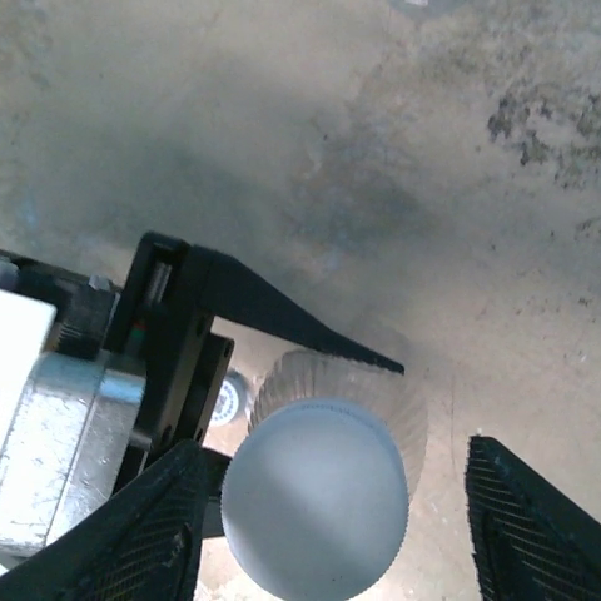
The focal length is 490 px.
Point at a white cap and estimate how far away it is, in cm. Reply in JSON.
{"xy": [317, 501], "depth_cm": 9.6}
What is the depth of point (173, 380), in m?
0.16
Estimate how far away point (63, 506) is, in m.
0.10
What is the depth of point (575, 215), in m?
0.30
